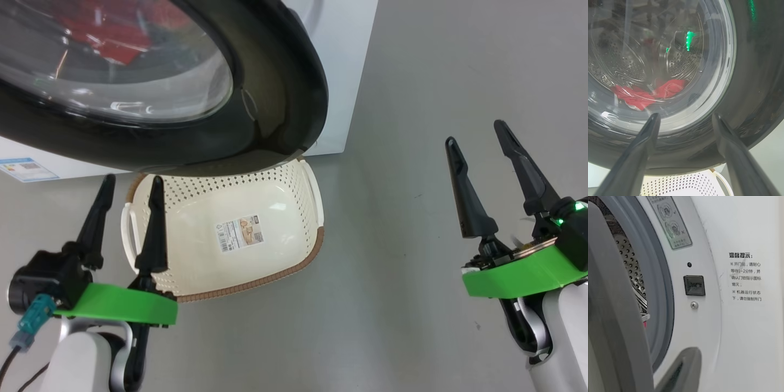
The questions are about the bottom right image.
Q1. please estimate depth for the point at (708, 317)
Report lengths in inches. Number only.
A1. 14.2

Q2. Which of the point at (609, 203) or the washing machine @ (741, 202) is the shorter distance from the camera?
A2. washing machine @ (741, 202)

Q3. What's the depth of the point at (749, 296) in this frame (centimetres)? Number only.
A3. 30.9

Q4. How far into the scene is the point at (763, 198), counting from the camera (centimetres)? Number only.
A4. 27.5

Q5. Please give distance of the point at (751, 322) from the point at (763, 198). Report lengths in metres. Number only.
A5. 0.118

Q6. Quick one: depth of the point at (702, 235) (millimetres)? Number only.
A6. 333

